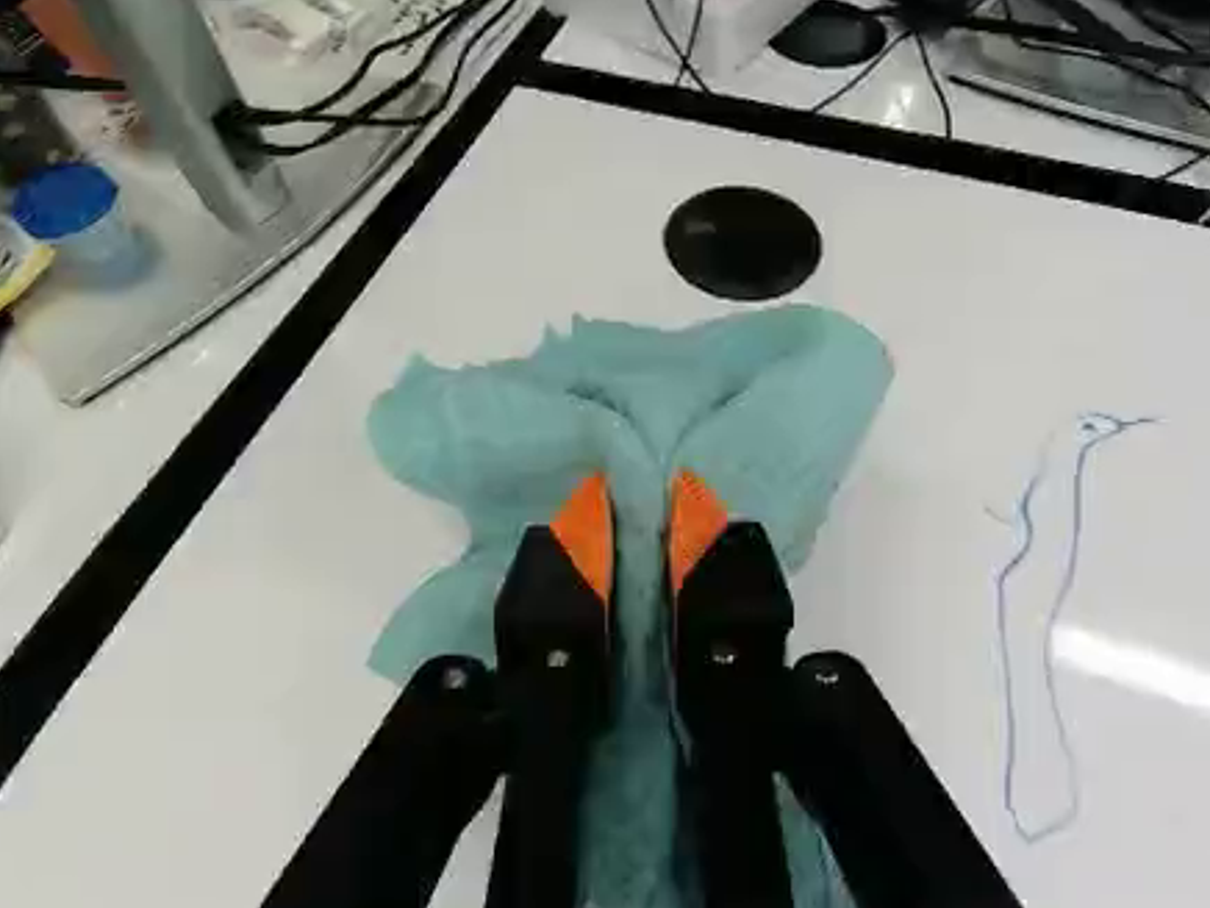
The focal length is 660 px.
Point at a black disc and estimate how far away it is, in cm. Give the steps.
Location: (739, 242)
Opposite edges: (664, 244), (820, 244)
Apparent span = 820 - 664 = 156 px
Real span ~ 8.8 cm
Depth = focal length * real span / apparent span = 660 * 8.8 / 156 = 37.2 cm
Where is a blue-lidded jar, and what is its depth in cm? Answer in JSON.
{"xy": [70, 212], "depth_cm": 40.4}
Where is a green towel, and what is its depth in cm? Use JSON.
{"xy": [770, 395], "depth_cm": 20.0}
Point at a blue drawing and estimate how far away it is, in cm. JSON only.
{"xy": [1006, 656], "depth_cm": 25.5}
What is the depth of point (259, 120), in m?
0.398
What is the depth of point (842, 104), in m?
0.433
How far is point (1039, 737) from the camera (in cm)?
23.9
